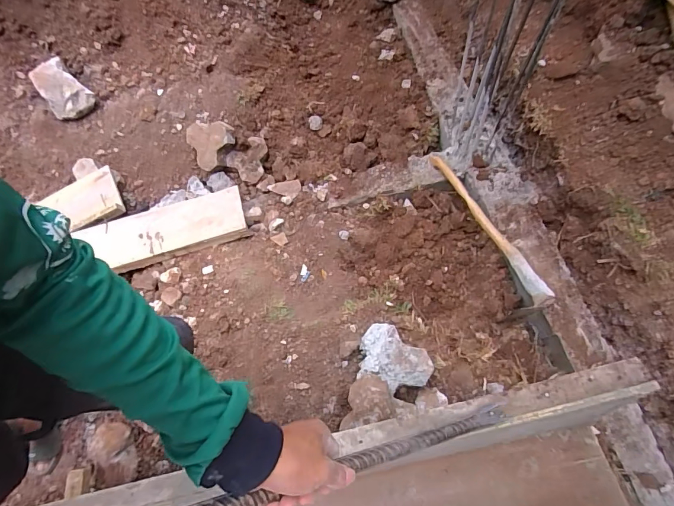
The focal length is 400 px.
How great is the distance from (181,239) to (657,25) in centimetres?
178.3

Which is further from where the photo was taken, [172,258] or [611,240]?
[172,258]

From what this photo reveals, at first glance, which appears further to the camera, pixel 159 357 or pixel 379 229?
pixel 379 229

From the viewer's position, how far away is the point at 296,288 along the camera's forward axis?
1412 mm

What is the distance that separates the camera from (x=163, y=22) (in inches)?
72.29

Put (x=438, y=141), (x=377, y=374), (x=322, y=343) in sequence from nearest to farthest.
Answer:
(x=377, y=374)
(x=322, y=343)
(x=438, y=141)

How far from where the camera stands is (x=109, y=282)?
30.9 centimetres

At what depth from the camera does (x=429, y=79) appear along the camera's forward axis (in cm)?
180.7

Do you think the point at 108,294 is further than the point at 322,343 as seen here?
No

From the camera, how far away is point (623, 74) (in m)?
1.36

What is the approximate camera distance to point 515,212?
60.94 inches

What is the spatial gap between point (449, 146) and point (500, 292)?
641 millimetres

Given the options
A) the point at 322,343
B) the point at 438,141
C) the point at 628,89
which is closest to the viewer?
the point at 322,343

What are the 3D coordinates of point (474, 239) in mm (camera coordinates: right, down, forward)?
(550, -56, 1606)

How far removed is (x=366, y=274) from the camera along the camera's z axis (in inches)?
59.55

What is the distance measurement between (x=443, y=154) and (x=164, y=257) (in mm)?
1180

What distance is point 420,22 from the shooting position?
201.8 cm

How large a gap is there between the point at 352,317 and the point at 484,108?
40.22 inches

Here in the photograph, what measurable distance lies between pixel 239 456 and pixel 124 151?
69.27 inches

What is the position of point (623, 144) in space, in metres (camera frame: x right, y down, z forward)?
(0.944, -0.356, 1.322)

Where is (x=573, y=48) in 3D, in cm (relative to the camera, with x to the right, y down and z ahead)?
(88.7, -76.7, 150.7)

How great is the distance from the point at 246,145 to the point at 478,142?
3.153 feet

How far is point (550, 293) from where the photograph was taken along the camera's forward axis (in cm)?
128.4
